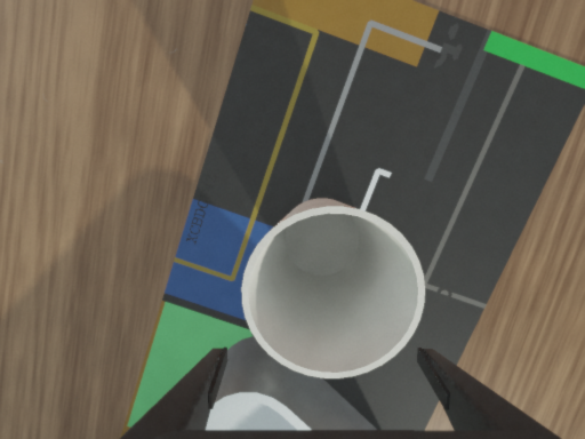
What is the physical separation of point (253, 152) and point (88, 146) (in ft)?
0.36

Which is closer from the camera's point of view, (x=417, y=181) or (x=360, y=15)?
(x=360, y=15)

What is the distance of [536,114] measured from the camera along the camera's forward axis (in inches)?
10.03

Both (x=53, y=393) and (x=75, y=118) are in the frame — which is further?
(x=53, y=393)

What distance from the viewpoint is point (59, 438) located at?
31.4cm

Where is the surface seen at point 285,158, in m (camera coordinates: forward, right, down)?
(0.264, -0.005, -0.041)

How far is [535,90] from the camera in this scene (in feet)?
0.83

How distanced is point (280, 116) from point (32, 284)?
216mm

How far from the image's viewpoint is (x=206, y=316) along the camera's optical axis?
0.946 feet

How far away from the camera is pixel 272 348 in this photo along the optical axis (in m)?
0.18

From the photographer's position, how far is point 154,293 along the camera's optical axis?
11.32 inches

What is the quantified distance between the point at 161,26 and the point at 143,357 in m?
0.23

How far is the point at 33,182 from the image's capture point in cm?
27.3

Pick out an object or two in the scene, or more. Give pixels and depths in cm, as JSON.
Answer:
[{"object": "cup", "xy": [333, 290], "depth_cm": 25.3}]

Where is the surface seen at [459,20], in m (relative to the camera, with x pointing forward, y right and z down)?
(0.244, 0.103, -0.123)

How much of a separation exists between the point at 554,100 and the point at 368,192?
0.13 metres

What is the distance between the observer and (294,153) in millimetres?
263

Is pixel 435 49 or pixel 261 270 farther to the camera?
pixel 435 49
